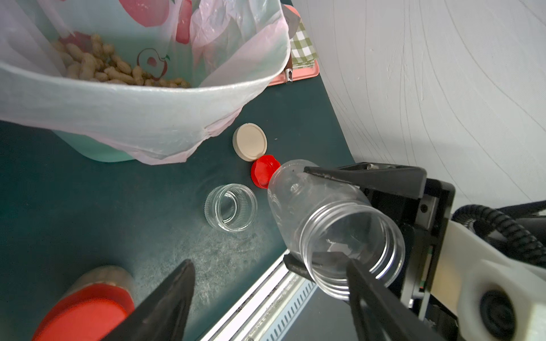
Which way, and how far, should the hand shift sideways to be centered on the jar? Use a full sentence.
Taken left-right from the claw, the jar is located 1.4 inches right.
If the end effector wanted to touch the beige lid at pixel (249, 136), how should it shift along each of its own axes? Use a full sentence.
The hand-frame displacement from the fingertips to the beige lid at pixel (249, 136) is 1.8 inches left, 2.0 inches down and 13.4 inches forward.
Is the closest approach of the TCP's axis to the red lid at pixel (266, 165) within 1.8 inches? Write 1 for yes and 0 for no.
0
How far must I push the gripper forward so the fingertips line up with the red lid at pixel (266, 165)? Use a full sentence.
The forward offset of the red lid at pixel (266, 165) from the gripper's fingertips along the gripper's axis is 12.8 inches.
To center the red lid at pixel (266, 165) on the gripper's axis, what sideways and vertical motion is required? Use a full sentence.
To line the gripper up with the red lid at pixel (266, 165) in its own frame, it should move 0.3 inches left and 4.3 inches down.
